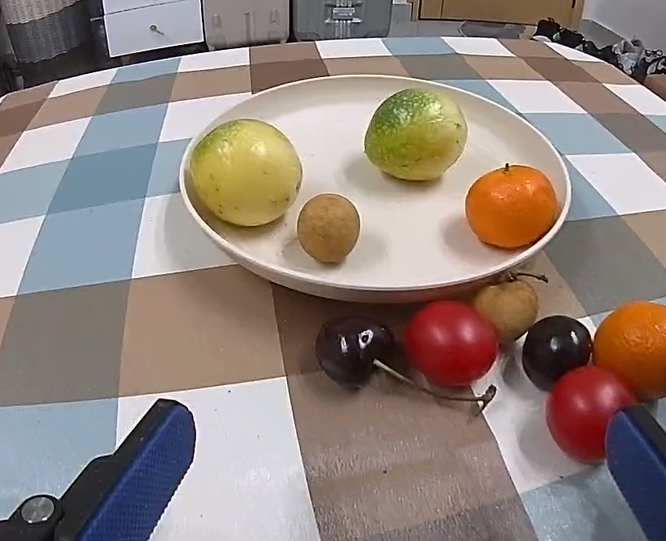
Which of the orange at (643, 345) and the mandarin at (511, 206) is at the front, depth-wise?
I'd say the orange.
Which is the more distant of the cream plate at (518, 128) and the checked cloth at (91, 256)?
The cream plate is the more distant one.
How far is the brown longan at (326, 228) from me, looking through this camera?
The camera is 19.8 centimeters from the brown longan at (326, 228).
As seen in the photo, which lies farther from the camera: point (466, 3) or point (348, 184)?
Point (466, 3) is deeper.
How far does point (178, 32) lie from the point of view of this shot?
The camera is 148.3 centimeters from point (178, 32).
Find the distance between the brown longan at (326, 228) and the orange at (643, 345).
Roughly 12.8 centimeters.
